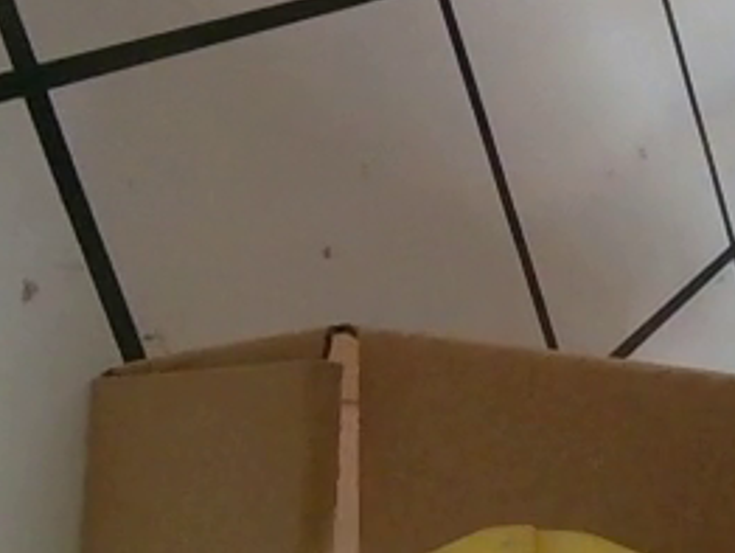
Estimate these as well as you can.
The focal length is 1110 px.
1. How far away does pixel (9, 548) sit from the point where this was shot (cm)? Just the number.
15.8
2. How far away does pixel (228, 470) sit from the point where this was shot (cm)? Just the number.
13.8
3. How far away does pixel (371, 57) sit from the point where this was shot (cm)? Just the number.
21.8
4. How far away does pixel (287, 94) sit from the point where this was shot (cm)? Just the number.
20.1
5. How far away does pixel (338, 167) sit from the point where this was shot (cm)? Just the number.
20.8
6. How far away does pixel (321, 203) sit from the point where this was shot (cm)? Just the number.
20.4
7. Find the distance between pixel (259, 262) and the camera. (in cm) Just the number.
19.3
